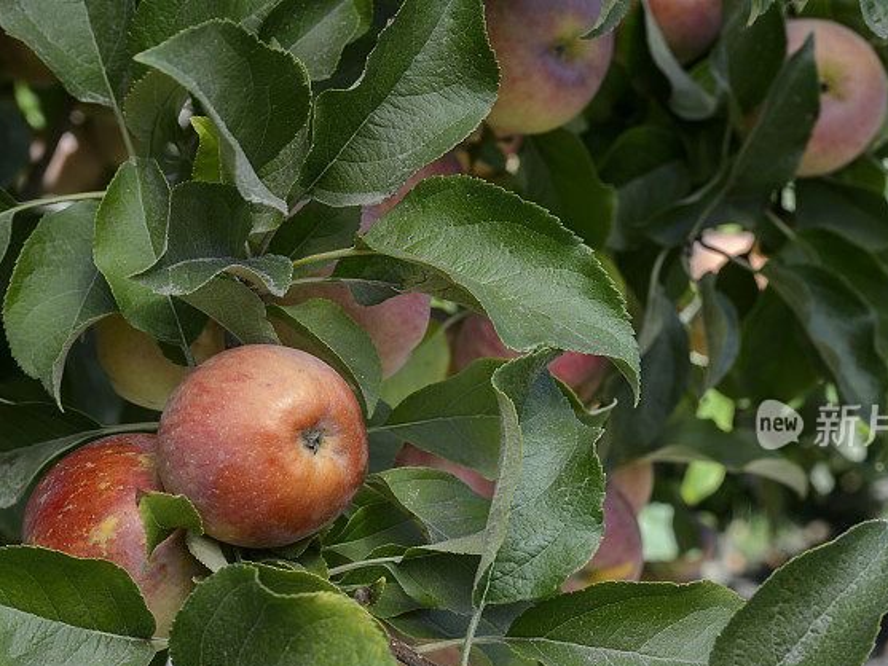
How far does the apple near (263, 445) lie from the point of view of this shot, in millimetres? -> ~588 millimetres
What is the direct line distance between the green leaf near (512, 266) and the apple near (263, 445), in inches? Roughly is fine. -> ~4 inches
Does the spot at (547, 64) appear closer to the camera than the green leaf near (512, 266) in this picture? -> no
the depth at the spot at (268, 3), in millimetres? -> ~619 millimetres
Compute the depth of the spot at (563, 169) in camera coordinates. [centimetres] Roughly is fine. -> ~84 centimetres
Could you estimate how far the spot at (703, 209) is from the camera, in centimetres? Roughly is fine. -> ~87 centimetres
